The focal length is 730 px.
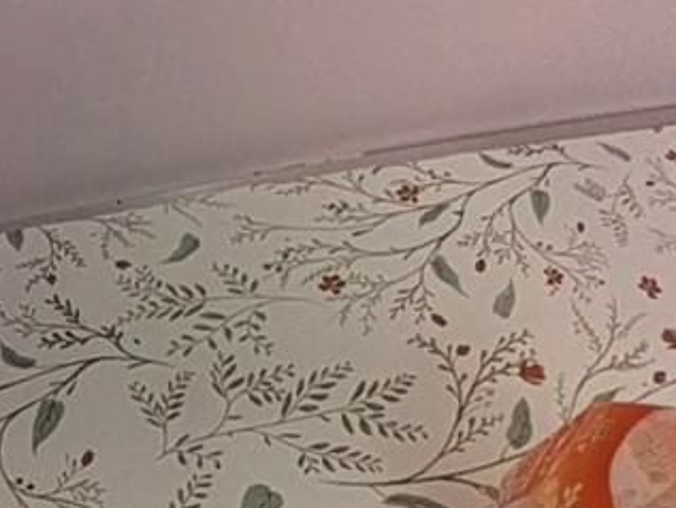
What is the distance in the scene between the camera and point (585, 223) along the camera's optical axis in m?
0.484

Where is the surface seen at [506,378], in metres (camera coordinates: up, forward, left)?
(-0.069, 0.400, -0.096)

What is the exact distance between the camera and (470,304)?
0.430 meters

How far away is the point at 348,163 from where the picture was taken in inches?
19.42

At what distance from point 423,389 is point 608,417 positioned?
0.532ft

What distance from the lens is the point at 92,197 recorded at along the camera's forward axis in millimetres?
455

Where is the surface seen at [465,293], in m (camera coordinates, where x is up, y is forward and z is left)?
(-0.024, 0.435, -0.077)

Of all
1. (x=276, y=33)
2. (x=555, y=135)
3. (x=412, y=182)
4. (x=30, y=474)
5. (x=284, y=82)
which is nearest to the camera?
(x=30, y=474)

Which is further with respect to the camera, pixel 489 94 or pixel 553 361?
pixel 489 94

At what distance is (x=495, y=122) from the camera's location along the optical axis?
536mm

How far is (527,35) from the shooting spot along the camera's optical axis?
0.482 meters

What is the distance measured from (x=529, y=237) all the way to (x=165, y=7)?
26.8cm

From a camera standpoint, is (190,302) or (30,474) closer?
(30,474)

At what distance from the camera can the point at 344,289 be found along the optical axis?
0.428 meters

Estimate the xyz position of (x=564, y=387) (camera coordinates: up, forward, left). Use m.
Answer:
(-0.075, 0.401, -0.131)

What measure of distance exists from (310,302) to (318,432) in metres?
0.082

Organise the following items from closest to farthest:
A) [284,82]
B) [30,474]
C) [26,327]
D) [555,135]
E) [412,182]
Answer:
[30,474]
[26,327]
[284,82]
[412,182]
[555,135]

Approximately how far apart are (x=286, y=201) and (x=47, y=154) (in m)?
0.154

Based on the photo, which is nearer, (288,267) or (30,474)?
(30,474)

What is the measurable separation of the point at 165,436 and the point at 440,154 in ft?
0.900

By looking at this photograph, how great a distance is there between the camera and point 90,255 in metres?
0.422

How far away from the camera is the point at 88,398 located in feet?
1.189

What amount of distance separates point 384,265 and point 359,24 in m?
0.147
